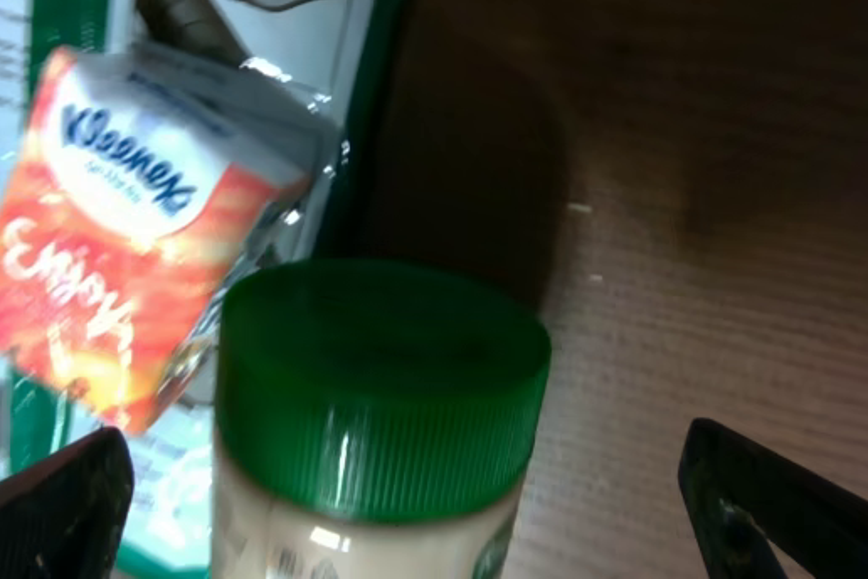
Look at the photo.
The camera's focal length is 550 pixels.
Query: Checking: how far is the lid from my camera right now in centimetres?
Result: 9.1 centimeters
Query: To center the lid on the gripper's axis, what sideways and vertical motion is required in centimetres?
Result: left by 0.1 centimeters; up by 2.0 centimeters
